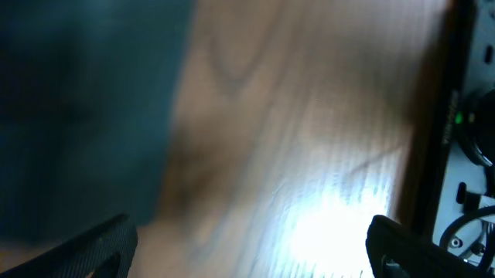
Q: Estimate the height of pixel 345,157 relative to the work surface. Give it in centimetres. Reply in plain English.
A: Measured up from the work surface, pixel 345,157 is at 0.0 centimeters.
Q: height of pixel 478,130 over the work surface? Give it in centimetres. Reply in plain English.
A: Measured up from the work surface, pixel 478,130 is at 3.9 centimeters.
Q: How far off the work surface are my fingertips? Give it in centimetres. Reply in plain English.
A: To bring its tips level with the work surface, the hand must descend 10.8 centimeters.
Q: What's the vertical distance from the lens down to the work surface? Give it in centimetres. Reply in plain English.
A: The lens's height over the work surface is 20.6 centimeters.
